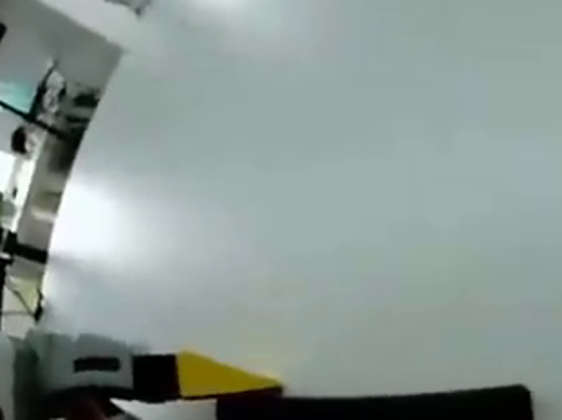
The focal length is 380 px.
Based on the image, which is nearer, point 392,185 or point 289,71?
point 392,185

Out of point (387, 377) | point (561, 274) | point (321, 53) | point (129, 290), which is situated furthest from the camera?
point (129, 290)

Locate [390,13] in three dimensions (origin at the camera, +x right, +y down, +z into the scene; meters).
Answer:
(0.060, -0.126, 0.212)

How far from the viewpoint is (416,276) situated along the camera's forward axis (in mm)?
142

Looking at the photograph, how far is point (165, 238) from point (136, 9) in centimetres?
356.5

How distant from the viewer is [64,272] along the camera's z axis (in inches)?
20.76

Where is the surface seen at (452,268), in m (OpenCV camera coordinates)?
(0.064, 0.022, 0.132)

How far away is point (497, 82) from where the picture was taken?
0.475ft

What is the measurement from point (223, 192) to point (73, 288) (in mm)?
345

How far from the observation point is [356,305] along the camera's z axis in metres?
0.16

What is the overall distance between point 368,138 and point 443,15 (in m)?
0.09

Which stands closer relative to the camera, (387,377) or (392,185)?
(387,377)

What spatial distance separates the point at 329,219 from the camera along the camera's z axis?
0.602ft

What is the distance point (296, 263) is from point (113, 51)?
4.97m

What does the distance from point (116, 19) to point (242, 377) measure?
4683 mm

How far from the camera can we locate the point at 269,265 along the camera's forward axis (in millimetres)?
202

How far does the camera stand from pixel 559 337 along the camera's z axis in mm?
96

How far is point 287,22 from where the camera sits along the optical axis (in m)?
0.29

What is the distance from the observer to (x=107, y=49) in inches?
162.35

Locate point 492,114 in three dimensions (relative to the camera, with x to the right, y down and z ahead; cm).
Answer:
(8.7, -4.3, 14.2)

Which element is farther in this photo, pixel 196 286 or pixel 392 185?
pixel 196 286

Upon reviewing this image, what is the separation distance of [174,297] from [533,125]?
24.0cm

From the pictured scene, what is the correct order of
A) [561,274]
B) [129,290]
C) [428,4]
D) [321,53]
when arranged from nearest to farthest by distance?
1. [561,274]
2. [428,4]
3. [321,53]
4. [129,290]
